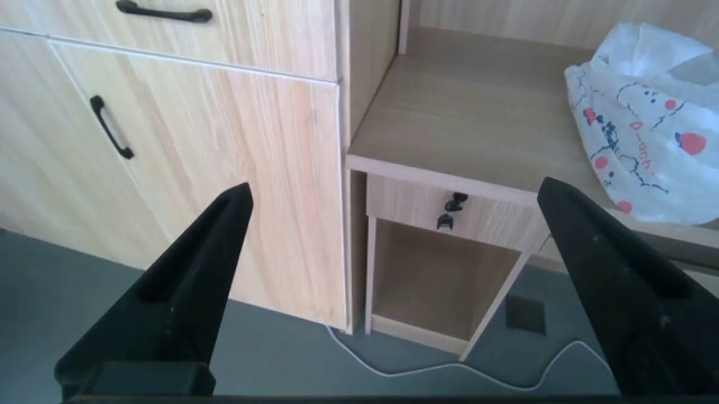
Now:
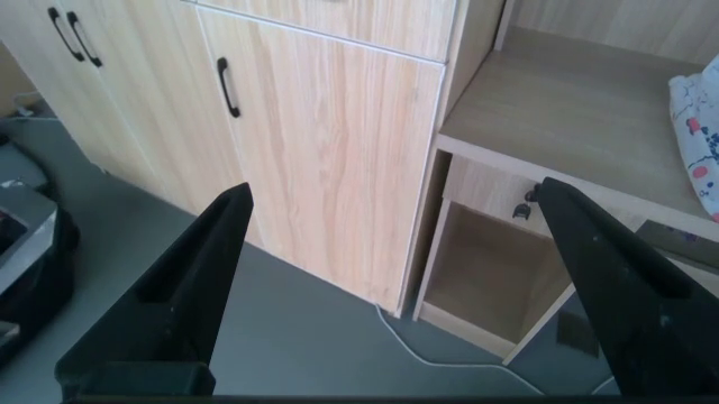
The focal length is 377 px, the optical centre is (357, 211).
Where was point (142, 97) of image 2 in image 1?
[16, 145]
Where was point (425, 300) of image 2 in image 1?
[373, 313]
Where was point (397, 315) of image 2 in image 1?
[349, 332]
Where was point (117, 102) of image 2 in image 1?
out of view
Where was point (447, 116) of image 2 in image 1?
[355, 133]
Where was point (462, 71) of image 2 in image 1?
[363, 83]
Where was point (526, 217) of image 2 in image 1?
[450, 226]
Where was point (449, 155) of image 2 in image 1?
[364, 174]
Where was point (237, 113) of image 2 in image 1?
[130, 154]
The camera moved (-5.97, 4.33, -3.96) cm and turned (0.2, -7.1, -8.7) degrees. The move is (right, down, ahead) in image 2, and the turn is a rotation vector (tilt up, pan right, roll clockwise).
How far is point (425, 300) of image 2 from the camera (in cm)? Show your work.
Match in image 1: (373, 313)
Lens distortion: small
Corrected for the turn = (373, 313) rotated by (-0.2, 7.1, 8.7) degrees = (404, 320)
Shift in x = 404 - 425 = -21 px
Pixels from centre = 404 - 357 = 47 px
Depth = (focal length · move right - pixels from centre · move ahead) / shift = (377 · (-5.97) - 47 · (-3.96)) / (-21) = (-2250.69 - (-186.12)) / (-21) = -2064.57 / (-21) = 98.3 cm
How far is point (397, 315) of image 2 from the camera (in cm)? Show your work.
Match in image 1: (349, 332)
Lens distortion: small
Corrected for the turn = (349, 332) rotated by (-0.2, 7.1, 8.7) degrees = (377, 335)
Shift in x = 377 - 397 = -20 px
Pixels from centre = 377 - 357 = 20 px
Depth = (focal length · move right - pixels from centre · move ahead) / shift = (377 · (-5.97) - 20 · (-3.96)) / (-20) = (-2250.69 - (-79.2)) / (-20) = -2171.49 / (-20) = 108.6 cm
